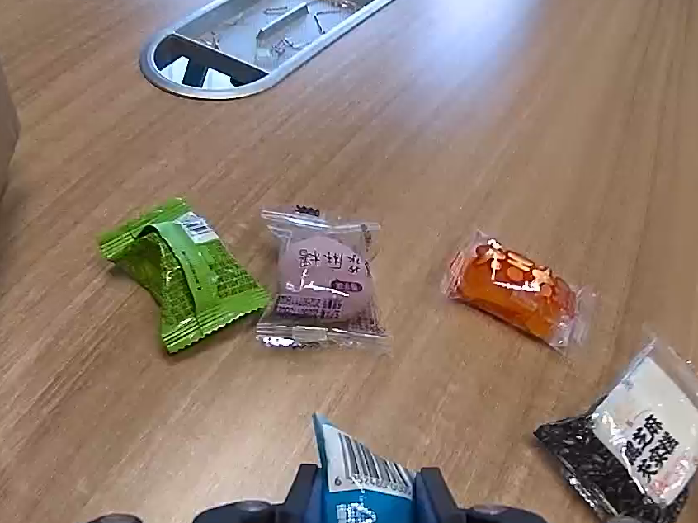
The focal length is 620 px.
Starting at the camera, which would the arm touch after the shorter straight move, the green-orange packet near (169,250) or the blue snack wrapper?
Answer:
the blue snack wrapper
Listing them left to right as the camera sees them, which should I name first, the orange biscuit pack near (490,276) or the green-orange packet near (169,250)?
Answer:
the green-orange packet
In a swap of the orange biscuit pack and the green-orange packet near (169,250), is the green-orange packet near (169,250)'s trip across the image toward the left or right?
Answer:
right
